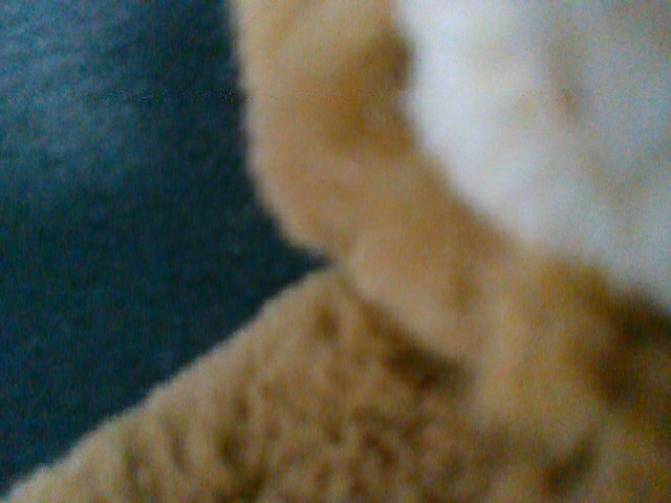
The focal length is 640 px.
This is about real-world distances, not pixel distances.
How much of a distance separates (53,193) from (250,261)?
18 mm

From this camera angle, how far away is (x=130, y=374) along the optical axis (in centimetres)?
5.5

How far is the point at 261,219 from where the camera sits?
0.178ft

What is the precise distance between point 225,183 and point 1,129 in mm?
19

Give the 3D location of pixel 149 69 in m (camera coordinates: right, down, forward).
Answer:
(-0.016, -0.015, 0.054)

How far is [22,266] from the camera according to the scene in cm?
5.5

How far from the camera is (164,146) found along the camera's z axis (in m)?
0.054

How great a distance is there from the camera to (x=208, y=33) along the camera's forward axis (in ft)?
0.177

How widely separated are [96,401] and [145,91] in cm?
2.7

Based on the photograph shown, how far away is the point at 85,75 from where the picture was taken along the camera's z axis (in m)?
0.054

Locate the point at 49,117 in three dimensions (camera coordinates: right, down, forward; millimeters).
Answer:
(-24, -11, 54)

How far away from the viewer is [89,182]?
5.4 cm

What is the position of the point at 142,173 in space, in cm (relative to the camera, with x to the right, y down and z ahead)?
(-1.7, -0.7, 5.4)

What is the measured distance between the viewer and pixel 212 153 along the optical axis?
0.054 m

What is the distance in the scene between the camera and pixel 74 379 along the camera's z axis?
5.5 cm
